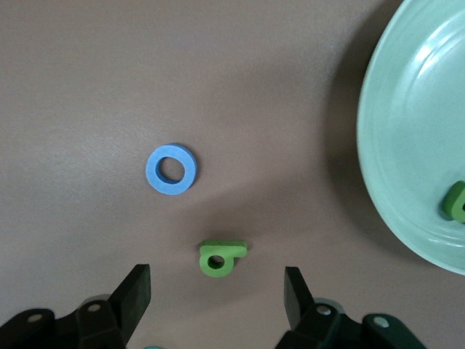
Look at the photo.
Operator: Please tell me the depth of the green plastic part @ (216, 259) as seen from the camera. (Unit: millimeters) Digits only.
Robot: 201
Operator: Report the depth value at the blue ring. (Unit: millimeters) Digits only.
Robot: 183
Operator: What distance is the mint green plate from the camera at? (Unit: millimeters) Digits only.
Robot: 174
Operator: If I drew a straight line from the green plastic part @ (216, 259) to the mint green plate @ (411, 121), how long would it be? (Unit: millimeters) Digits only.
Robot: 157
